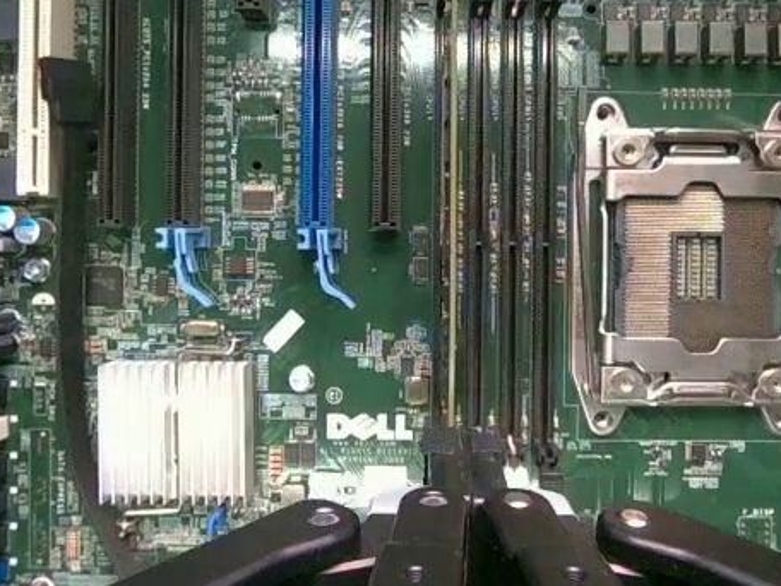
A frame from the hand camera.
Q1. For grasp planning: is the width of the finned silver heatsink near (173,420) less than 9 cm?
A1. Yes

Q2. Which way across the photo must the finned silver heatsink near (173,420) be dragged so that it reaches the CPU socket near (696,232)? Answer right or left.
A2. right

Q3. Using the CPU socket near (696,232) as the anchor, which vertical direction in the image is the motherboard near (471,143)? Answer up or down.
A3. up

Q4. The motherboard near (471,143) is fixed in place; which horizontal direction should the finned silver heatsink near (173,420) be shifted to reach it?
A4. right

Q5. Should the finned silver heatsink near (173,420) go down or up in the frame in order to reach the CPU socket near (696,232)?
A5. up

